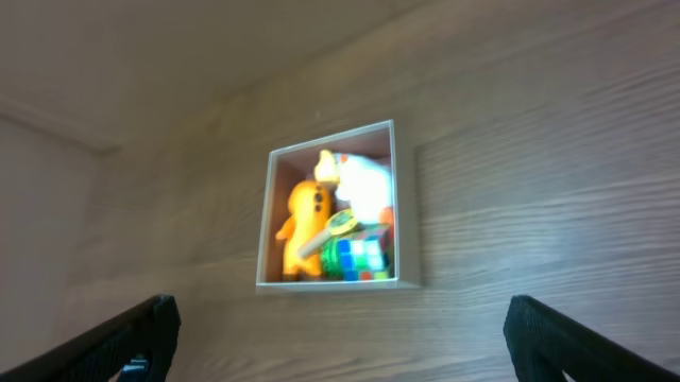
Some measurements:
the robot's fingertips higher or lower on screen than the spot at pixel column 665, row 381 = higher
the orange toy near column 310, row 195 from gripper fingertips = 39 cm
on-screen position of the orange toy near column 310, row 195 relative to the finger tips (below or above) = above
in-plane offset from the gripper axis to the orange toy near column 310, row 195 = left by 4 cm, then down by 14 cm
